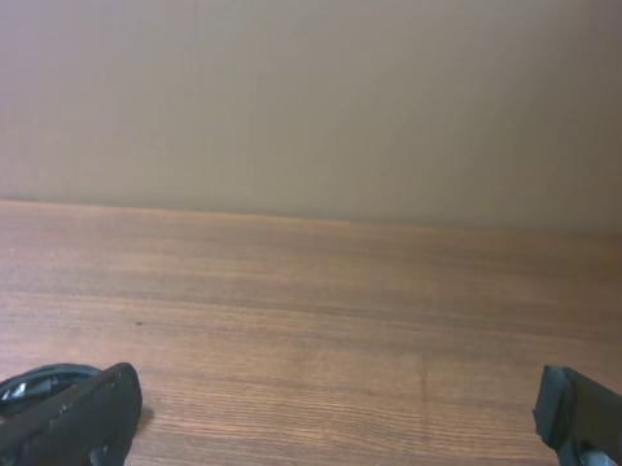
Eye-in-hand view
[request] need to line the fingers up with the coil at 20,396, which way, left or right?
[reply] Left
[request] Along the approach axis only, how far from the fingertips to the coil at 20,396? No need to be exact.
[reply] About 14 centimetres
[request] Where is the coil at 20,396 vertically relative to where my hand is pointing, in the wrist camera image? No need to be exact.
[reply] Down by 15 centimetres
